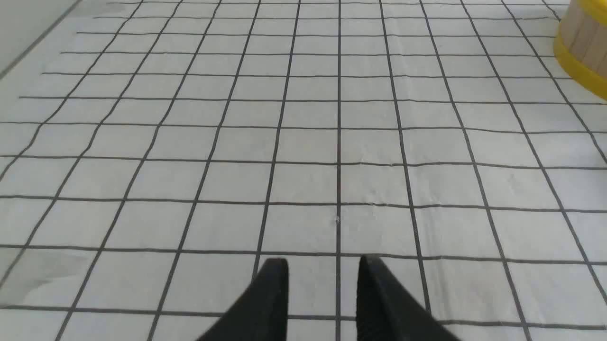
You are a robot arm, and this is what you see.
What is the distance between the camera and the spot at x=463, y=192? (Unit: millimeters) That's 301 mm.
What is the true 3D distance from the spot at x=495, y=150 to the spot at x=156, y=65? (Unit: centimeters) Roughly 33.2 cm in a straight line.
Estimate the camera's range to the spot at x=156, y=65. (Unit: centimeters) I'd estimate 44.2 cm.
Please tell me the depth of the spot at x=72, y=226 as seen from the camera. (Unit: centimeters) Depth: 28.8 cm.
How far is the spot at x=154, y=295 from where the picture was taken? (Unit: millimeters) Around 248 mm.
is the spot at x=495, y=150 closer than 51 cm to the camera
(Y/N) Y
